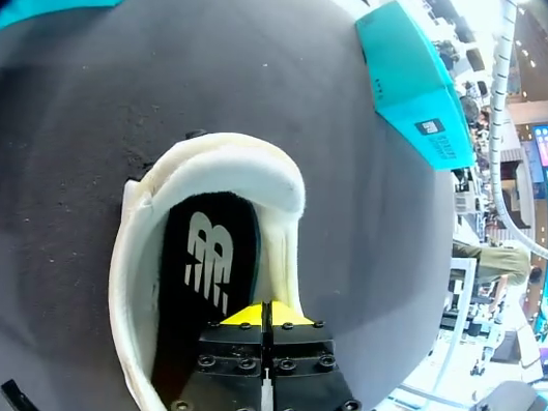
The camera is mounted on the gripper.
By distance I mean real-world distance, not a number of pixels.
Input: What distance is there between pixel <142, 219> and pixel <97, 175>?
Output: About 0.106m
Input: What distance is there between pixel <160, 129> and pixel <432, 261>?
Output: About 0.638m
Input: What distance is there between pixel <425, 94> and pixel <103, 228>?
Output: About 0.418m
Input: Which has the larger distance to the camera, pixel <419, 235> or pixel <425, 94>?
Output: Pixel <419, 235>
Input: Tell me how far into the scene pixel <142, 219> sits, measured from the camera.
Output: About 0.061m
